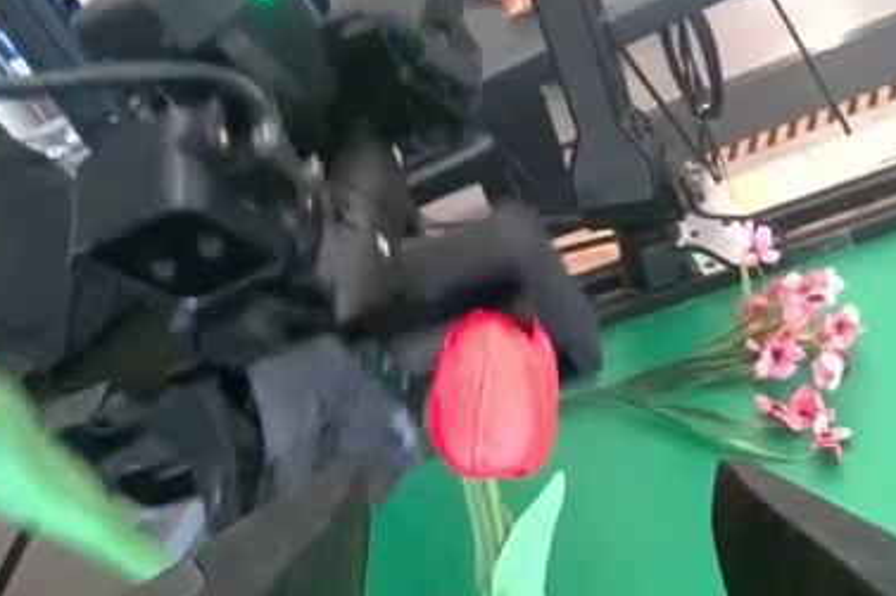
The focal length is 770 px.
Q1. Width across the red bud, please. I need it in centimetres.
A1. approx. 3.4 centimeters

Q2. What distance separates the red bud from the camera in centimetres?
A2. approx. 19.7 centimeters

